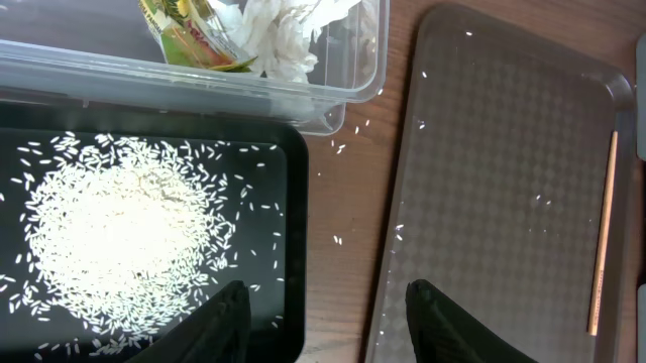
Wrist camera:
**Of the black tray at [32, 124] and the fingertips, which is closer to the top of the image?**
The black tray at [32, 124]

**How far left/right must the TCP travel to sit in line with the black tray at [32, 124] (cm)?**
Left 21.1 cm

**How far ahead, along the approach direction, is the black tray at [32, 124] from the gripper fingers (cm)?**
15.7 cm

